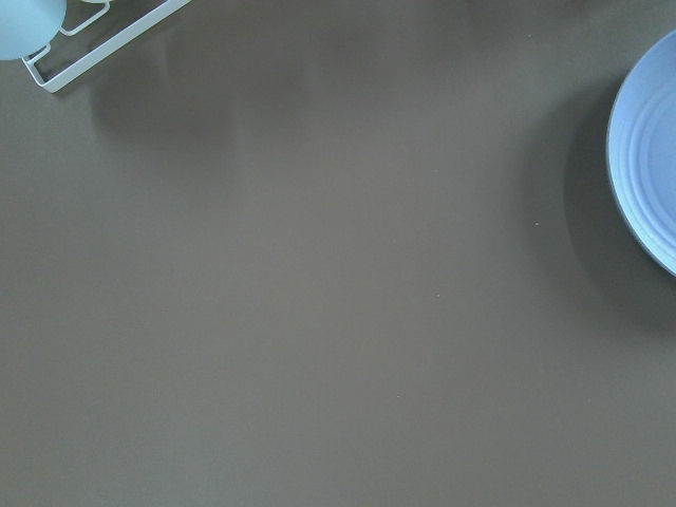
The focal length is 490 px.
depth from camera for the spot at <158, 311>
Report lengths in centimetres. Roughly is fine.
~40 centimetres
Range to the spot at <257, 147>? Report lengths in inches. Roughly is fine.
~16 inches
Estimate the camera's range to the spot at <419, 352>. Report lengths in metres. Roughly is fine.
~0.38 metres
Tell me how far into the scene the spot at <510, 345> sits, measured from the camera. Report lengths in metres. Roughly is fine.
~0.38 metres
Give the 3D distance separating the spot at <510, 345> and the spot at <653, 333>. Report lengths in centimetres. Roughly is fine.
~11 centimetres
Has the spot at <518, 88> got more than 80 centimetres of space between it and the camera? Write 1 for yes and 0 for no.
0
